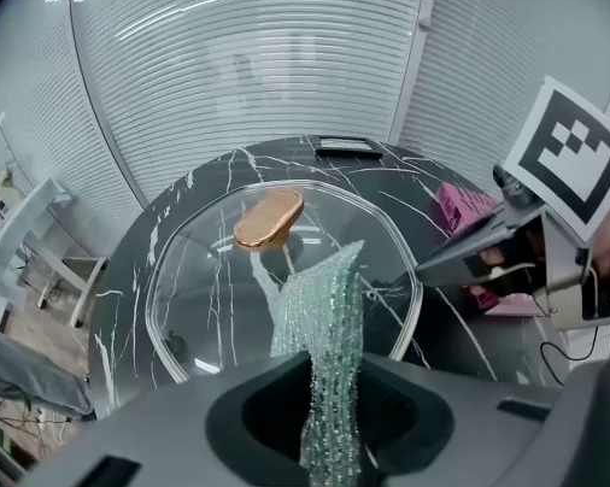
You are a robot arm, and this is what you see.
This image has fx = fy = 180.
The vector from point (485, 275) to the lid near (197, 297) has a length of 25.6 cm.
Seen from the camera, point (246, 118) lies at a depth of 52.0 cm.
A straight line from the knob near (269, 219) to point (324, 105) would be 53.0 cm long.
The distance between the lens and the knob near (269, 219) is 14.0 cm.
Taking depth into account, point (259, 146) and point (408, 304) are 46.8 cm apart.
